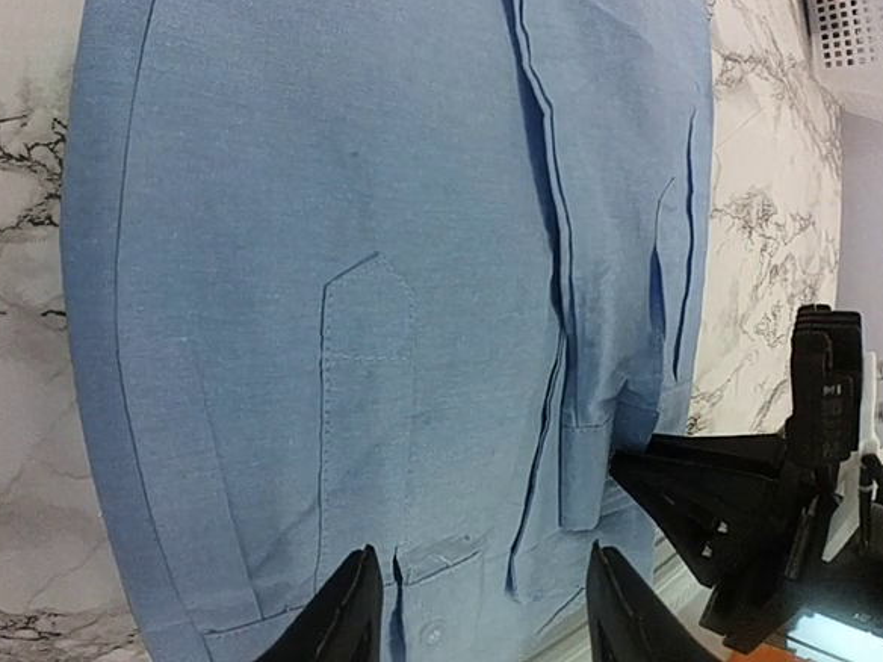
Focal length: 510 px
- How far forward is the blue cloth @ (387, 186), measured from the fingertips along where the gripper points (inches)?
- 3.2 in
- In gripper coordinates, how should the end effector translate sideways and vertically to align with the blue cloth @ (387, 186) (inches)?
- left: 1.1 in, then up: 2.4 in
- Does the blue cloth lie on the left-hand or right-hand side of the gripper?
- left
